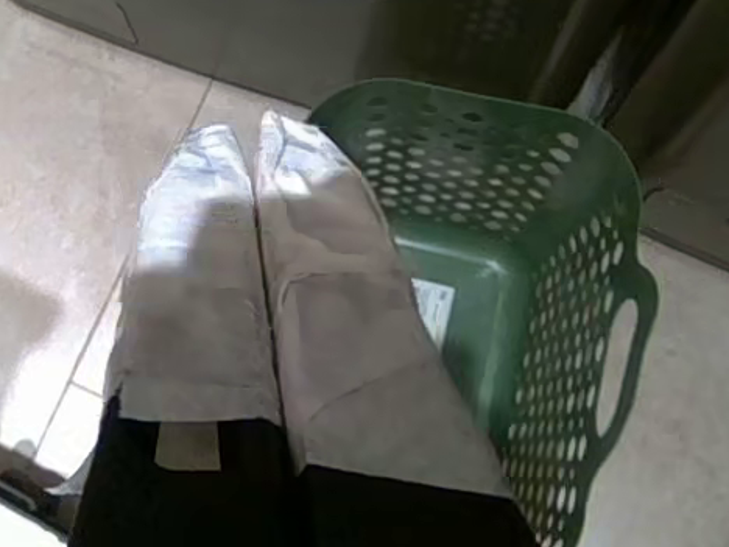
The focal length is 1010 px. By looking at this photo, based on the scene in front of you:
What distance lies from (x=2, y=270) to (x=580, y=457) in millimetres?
664

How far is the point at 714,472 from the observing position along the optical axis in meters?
1.10

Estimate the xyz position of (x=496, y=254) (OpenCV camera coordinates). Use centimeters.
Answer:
(13.1, -2.3, 111.5)

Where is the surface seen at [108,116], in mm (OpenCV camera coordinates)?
(-306, -188, 1155)

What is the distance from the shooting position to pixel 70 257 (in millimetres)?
1116

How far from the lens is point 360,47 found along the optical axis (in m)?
0.96

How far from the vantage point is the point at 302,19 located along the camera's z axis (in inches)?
36.77

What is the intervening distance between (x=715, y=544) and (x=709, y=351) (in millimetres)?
189

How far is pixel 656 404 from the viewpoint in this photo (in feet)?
3.64

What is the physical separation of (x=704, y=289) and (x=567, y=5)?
44.4 cm

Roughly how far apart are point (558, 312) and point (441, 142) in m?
0.19

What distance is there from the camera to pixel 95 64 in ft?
3.83

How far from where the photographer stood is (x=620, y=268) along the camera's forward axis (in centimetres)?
83.7

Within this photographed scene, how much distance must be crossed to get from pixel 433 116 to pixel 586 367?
0.24 m

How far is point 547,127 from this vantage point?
0.86m

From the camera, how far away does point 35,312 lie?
1102mm

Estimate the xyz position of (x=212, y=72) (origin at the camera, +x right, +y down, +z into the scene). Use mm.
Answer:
(-178, -234, 1142)

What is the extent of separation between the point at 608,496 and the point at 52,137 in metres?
0.72
